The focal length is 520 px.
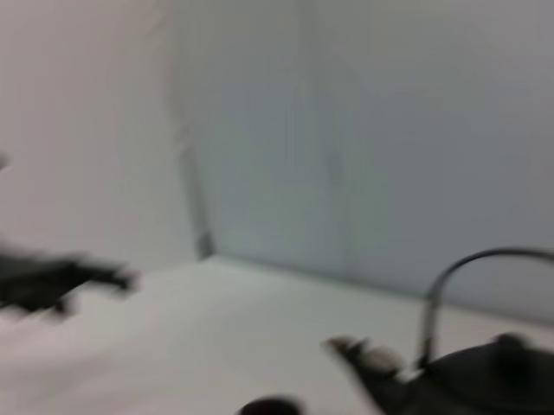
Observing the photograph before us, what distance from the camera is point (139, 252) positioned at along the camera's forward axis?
3.126ft

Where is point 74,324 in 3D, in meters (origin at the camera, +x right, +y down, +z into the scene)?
(-0.278, 0.155, 0.706)

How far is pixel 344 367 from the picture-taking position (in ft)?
1.622

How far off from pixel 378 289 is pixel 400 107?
24.5 centimetres

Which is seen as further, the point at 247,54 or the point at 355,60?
the point at 247,54

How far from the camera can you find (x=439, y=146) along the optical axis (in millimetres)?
599

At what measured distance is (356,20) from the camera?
0.643m

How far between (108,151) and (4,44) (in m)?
0.221

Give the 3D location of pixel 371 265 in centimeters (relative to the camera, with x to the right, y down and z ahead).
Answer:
(12.5, 8.0, 73.5)

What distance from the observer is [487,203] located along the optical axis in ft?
1.880

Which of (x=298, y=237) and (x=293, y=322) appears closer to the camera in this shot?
(x=293, y=322)

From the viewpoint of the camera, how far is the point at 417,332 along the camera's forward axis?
0.556 meters

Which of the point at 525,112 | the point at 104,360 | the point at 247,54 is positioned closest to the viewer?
the point at 525,112

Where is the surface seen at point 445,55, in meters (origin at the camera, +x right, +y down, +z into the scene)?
(0.174, -0.164, 0.565)

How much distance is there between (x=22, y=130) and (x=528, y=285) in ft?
2.430

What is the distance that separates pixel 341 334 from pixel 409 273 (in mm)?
160

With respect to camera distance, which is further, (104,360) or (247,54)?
(247,54)

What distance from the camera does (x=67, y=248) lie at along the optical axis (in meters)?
0.872

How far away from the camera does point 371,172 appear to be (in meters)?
0.688

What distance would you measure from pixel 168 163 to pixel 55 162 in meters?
0.199

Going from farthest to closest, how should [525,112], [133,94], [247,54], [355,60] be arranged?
[133,94] > [247,54] > [355,60] > [525,112]

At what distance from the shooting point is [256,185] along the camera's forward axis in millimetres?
895

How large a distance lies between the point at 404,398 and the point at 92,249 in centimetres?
72.7
